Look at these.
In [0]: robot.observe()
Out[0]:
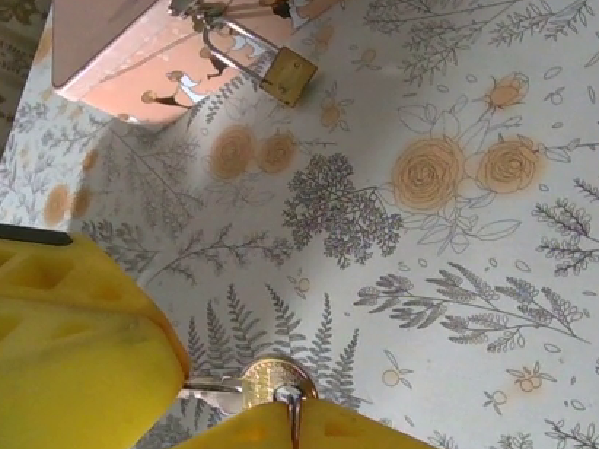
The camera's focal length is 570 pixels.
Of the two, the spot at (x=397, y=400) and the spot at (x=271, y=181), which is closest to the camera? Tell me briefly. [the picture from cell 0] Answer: Should be the spot at (x=397, y=400).
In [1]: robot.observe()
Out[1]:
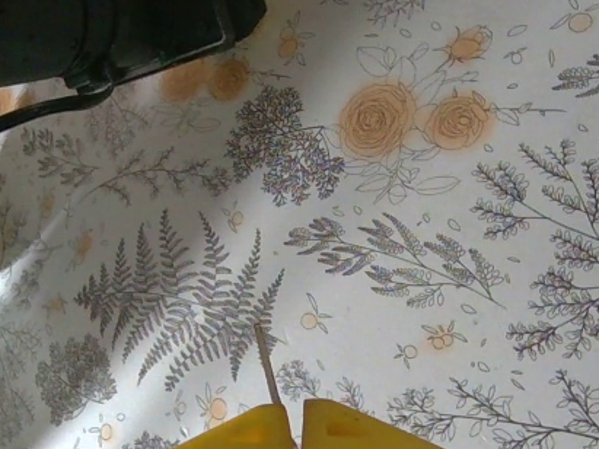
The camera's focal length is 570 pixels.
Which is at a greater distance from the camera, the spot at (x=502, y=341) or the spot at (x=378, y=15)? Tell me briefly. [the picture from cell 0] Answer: Probably the spot at (x=378, y=15).
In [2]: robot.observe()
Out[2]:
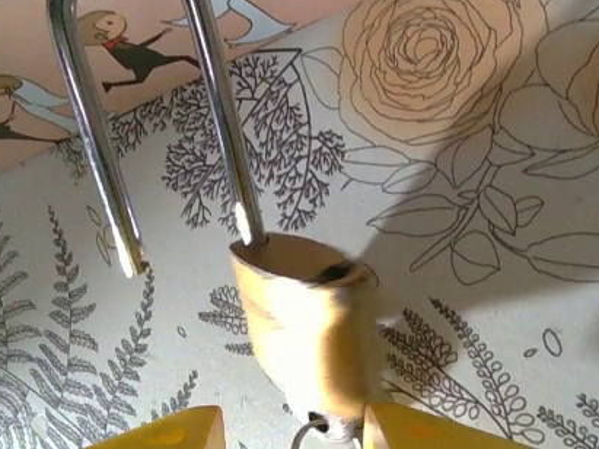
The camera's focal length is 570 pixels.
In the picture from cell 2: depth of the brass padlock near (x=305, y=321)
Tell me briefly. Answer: 0.088 meters, roughly.
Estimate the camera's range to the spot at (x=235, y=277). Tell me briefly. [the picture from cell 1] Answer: It's roughly 0.301 meters from the lens.
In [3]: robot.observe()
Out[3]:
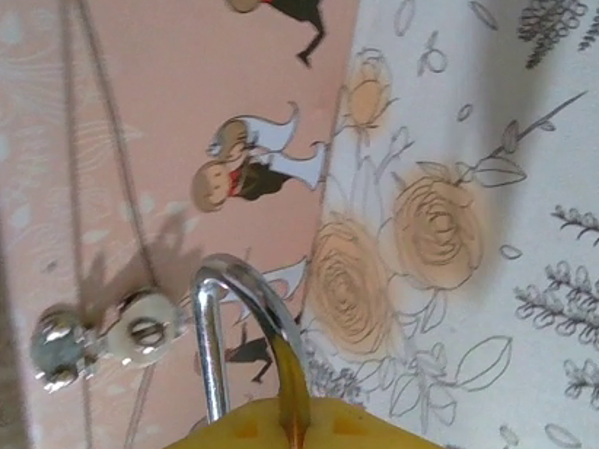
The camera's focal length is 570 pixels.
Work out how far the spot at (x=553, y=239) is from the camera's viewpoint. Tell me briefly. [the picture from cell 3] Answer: Somewhere near 0.106 meters.
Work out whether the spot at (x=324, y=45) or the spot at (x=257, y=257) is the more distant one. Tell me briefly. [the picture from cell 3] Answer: The spot at (x=257, y=257) is deeper.
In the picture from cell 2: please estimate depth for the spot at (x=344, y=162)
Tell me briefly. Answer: The camera is 0.117 meters from the spot at (x=344, y=162).
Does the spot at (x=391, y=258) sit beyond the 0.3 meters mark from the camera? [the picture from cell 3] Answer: no
